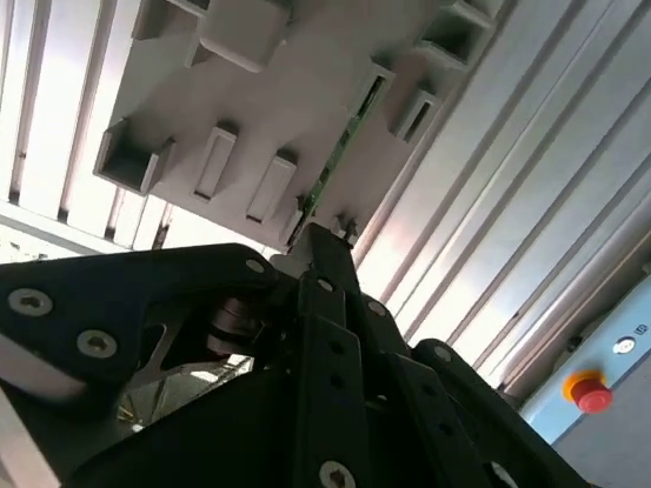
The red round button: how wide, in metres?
0.031 metres
